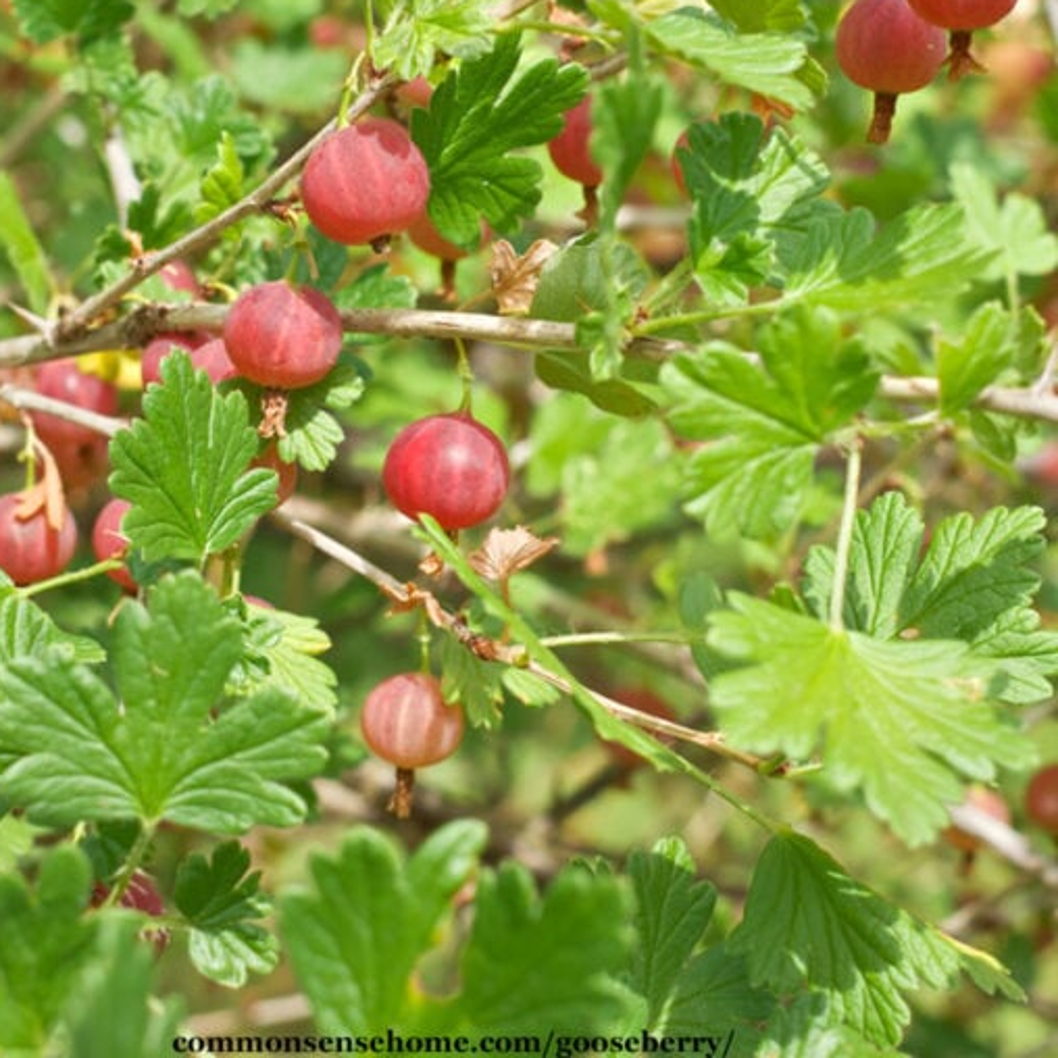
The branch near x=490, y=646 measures 0.2 centimeters across.
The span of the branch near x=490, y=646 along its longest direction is 6.6 centimeters.
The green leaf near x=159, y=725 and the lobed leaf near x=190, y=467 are 3.3 centimeters apart.
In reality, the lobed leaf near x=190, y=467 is 1.8 centimeters wide.
